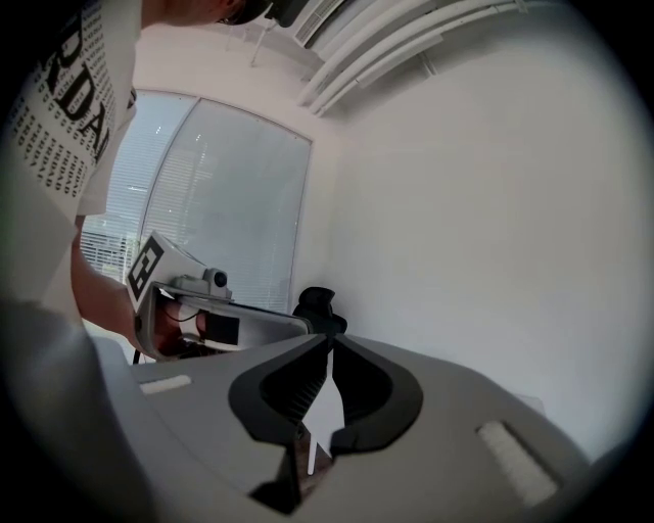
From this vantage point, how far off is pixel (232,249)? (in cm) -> approx. 103.4 cm
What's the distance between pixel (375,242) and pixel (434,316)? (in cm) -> approx. 60.2 cm
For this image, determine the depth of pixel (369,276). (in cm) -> approx. 106.3 cm
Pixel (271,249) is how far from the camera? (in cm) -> approx. 121.2 cm
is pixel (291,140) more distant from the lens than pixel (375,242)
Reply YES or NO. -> YES
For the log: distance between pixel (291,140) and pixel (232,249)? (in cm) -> approx. 115.5 cm
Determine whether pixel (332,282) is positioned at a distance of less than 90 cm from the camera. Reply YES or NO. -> NO
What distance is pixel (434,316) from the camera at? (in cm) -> approx. 68.2 cm
